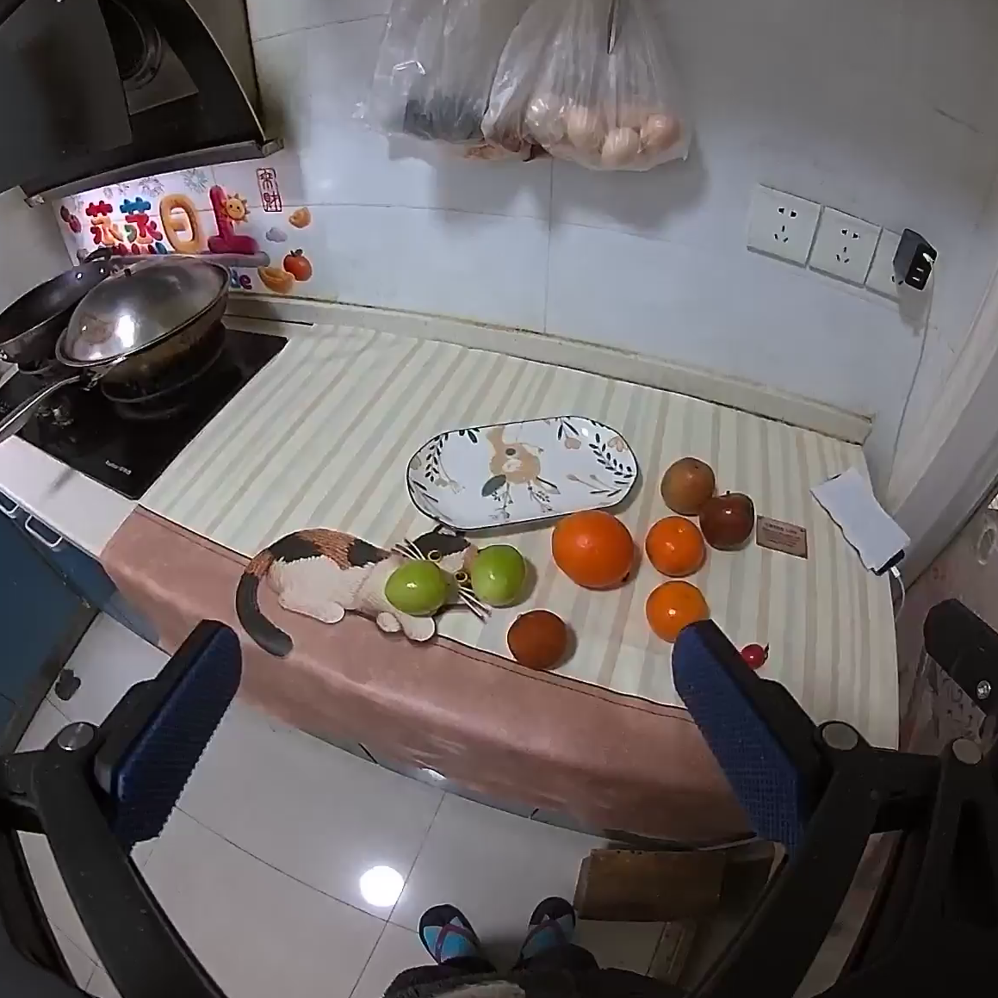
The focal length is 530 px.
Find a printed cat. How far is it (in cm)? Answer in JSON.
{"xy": [323, 574], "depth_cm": 56.9}
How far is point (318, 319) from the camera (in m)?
0.930
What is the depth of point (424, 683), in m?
0.479
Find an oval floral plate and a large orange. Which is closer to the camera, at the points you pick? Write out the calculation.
Oval floral plate: at (481, 477), depth ≈ 65.0 cm
Large orange: at (591, 547), depth ≈ 50.7 cm
Compare the depths: 50.7 < 65.0
Answer: large orange
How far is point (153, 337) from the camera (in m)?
0.661
